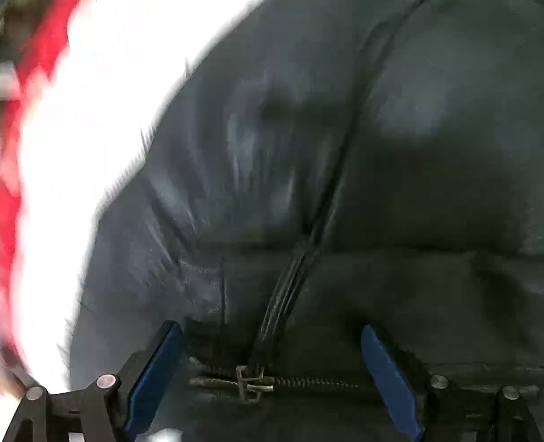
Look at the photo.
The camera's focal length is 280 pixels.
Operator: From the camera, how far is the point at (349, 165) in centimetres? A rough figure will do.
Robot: 11
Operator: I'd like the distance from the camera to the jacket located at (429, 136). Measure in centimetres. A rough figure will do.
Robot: 10
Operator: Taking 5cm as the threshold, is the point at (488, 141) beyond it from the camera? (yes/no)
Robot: yes
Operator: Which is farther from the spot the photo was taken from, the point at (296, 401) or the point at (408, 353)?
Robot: point at (296, 401)
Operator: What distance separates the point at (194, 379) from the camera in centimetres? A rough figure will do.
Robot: 11
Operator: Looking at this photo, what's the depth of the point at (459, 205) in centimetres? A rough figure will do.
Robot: 9
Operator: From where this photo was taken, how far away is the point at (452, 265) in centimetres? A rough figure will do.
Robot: 10
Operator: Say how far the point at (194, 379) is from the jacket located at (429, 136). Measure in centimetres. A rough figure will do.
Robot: 15
